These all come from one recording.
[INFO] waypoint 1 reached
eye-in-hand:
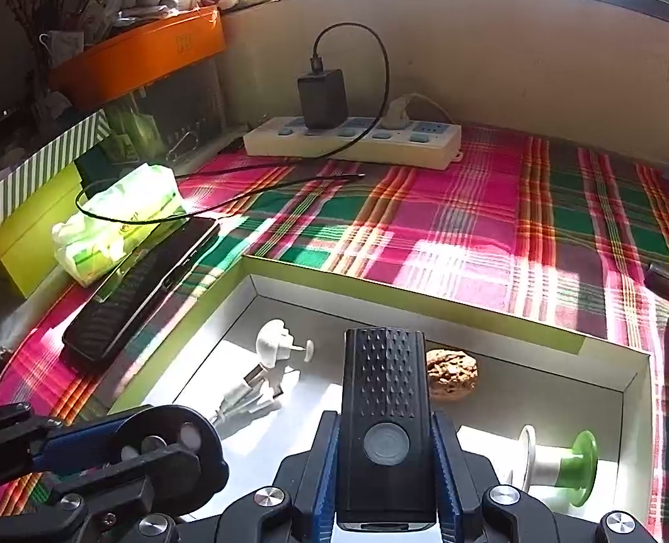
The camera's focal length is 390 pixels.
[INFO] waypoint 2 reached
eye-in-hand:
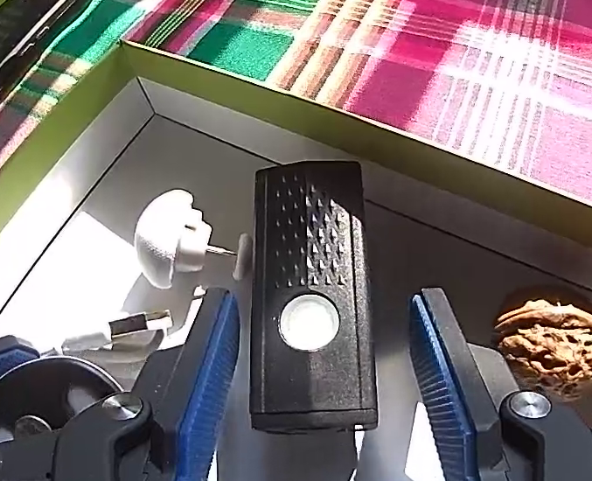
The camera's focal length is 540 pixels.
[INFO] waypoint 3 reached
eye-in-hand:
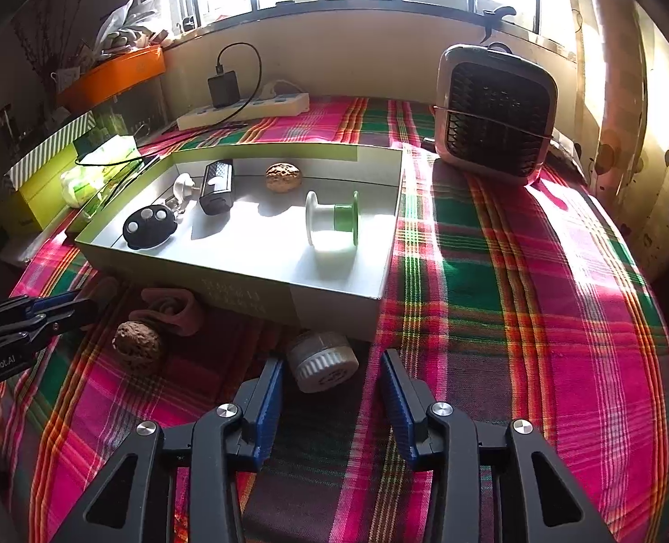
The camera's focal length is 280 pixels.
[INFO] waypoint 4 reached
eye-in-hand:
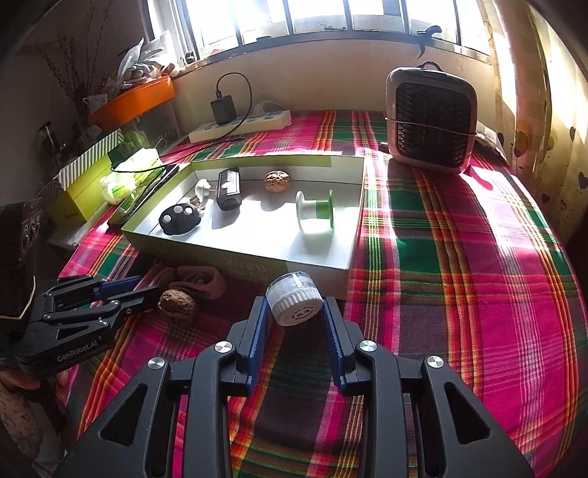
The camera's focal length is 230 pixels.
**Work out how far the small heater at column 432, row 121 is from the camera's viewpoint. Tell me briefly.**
Somewhere near 196 mm.

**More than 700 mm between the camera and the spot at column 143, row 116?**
No

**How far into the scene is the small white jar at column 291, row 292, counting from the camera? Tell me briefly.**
111 mm or so.

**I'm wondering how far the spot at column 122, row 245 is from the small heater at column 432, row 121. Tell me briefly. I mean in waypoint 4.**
About 424 mm.

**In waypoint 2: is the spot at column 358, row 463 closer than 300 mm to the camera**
Yes

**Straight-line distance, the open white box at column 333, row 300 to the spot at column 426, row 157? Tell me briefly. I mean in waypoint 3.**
Close to 227 mm.

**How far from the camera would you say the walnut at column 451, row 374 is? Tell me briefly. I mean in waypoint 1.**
165 mm.

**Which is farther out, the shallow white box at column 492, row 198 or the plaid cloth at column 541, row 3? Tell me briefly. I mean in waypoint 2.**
I'd go with the plaid cloth.

